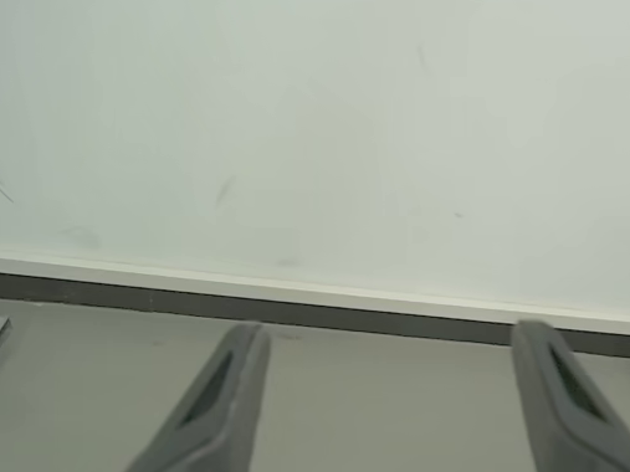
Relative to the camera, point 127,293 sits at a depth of 32.5 inches.
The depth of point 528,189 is 27.8 inches.
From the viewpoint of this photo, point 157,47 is 26.0 inches away.
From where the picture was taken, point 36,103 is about 27.7 inches away.
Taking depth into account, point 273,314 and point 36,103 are 14.6 inches apart.
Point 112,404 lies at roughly 27.7 inches from the camera.
